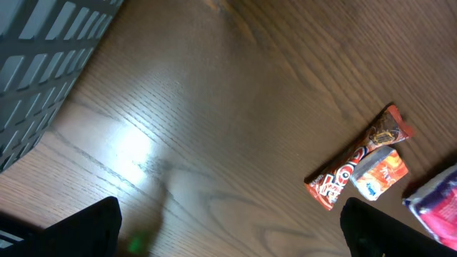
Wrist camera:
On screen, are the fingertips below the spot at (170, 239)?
no
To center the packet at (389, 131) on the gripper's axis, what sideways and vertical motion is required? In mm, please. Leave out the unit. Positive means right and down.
[+223, +72]
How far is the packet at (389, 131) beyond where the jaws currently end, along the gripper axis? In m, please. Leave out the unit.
0.216
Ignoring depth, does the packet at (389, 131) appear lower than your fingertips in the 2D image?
no
